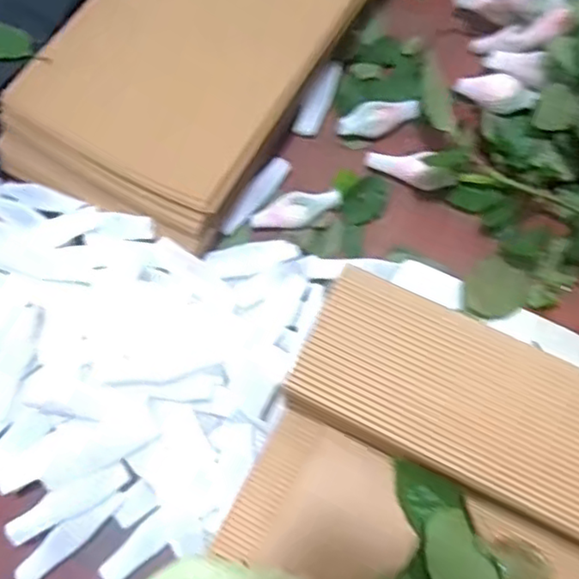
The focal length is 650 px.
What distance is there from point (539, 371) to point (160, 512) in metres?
0.301

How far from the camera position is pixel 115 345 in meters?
0.513

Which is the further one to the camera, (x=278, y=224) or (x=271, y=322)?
(x=278, y=224)

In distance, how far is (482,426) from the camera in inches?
14.60

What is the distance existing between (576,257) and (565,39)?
198 mm

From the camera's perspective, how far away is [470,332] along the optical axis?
373mm

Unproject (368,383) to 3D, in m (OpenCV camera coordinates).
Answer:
(0.046, 0.054, 0.375)

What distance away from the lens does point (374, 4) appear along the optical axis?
68.7 centimetres

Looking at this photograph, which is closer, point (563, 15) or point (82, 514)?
point (82, 514)

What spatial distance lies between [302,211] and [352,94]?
15.8cm

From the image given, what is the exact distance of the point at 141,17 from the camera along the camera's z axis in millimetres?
581

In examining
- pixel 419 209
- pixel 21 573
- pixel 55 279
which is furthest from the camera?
pixel 419 209

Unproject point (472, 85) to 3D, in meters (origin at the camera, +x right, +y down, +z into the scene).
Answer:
(0.183, -0.204, 0.628)

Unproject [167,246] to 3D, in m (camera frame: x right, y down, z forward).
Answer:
(-0.104, -0.037, 0.555)

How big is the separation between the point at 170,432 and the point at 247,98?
0.360 meters

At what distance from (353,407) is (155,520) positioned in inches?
8.36

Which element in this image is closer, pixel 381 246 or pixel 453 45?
pixel 381 246

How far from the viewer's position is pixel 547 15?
573mm

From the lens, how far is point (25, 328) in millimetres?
529

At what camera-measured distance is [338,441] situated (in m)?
0.407

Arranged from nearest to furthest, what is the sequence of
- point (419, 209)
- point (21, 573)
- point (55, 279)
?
1. point (21, 573)
2. point (55, 279)
3. point (419, 209)

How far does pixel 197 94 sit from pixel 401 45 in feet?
0.735

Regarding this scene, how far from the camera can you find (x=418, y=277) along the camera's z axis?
56.2cm
